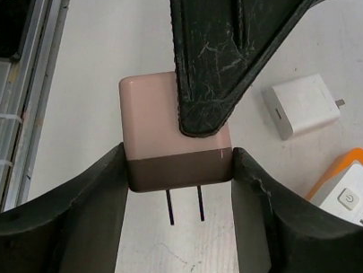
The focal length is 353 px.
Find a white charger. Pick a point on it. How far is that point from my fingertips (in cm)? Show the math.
Where the fingertips would meet: pixel (180, 155), depth ≈ 14.9 cm
White charger: pixel (300, 105), depth ≈ 34.8 cm
Forward = object depth - fingertip depth = 34.8 - 14.9 = 19.9 cm
Right of the fingertips ≈ 11.0 cm
Down from the fingertips ≈ -2.8 cm
Distance = √(forward² + right² + down²) = √(19.9² + 11.0² + (-2.8)²) = 22.9 cm
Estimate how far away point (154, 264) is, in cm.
31.1
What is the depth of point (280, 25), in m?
0.12
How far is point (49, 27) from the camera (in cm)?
39.4
